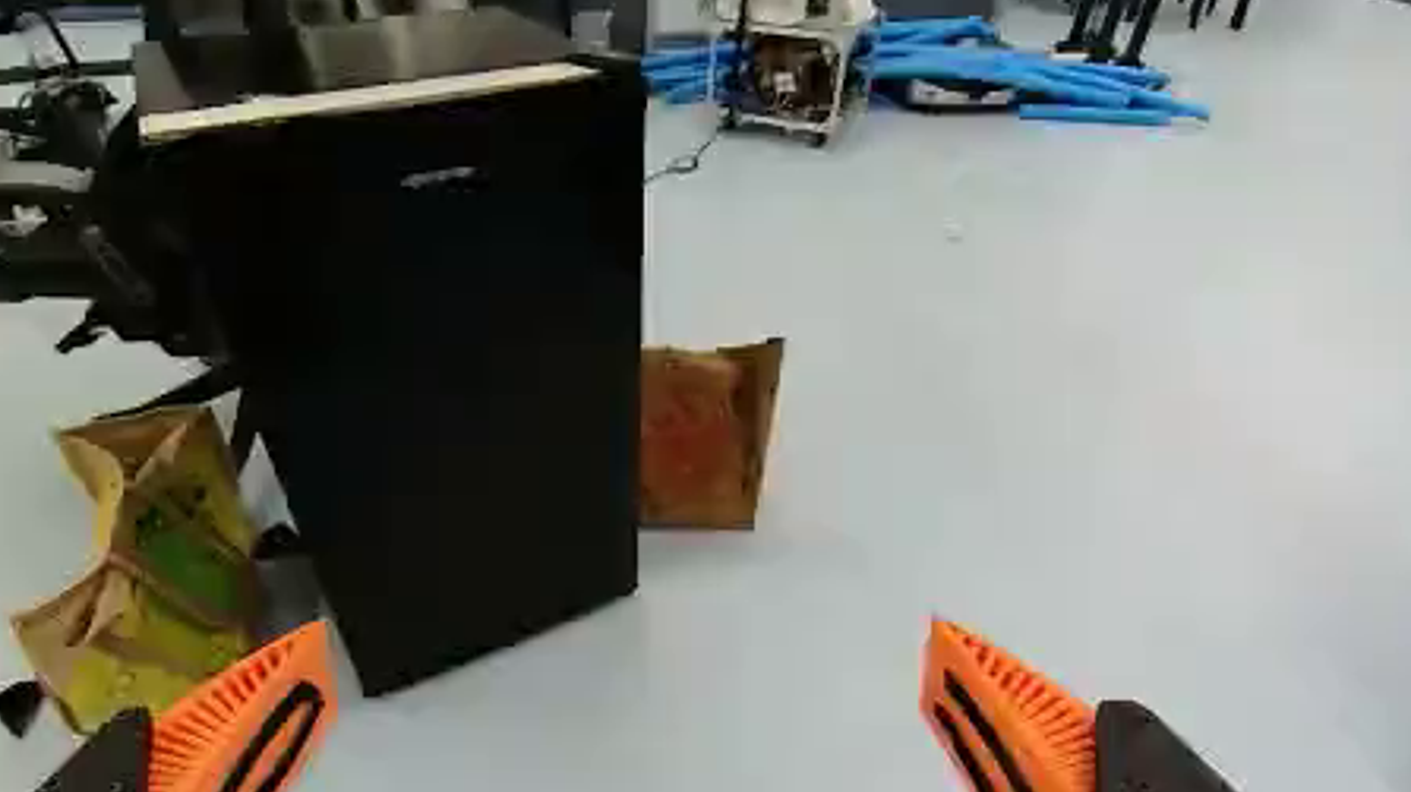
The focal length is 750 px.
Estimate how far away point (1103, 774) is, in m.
0.122
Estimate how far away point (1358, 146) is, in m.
3.018
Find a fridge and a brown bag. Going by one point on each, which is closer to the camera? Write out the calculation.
Fridge: at (421, 383), depth ≈ 82.8 cm
Brown bag: at (711, 433), depth ≈ 129.1 cm
Depths: 82.8 < 129.1
Answer: fridge
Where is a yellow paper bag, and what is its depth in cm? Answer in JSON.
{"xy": [149, 572], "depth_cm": 100.3}
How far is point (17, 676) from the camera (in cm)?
114.8
